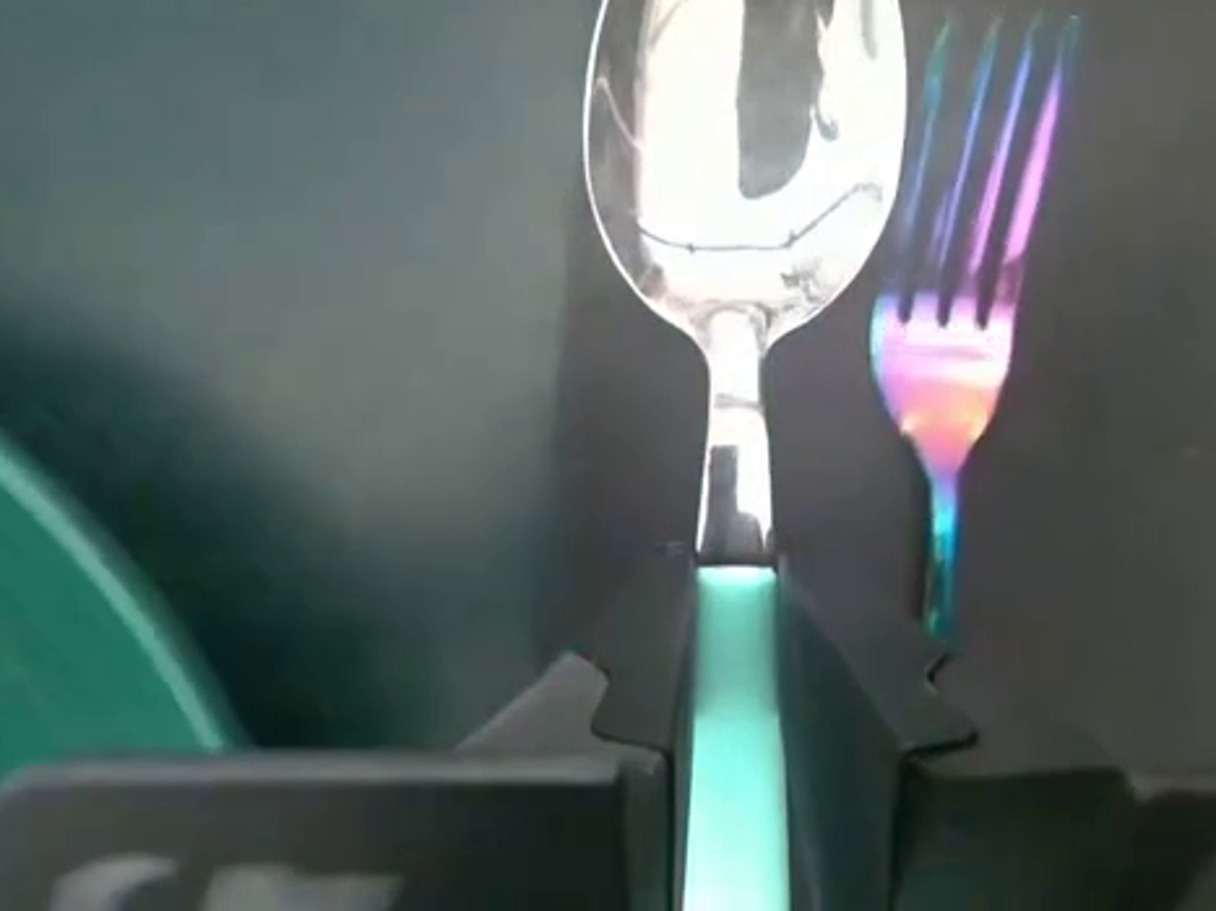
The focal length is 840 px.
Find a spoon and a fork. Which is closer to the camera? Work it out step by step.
Spoon: at (748, 66), depth ≈ 11.1 cm
Fork: at (975, 170), depth ≈ 14.6 cm
Depths: 11.1 < 14.6
Closer to the camera: spoon
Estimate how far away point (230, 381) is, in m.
0.145
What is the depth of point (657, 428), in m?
0.146
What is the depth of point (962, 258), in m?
0.146
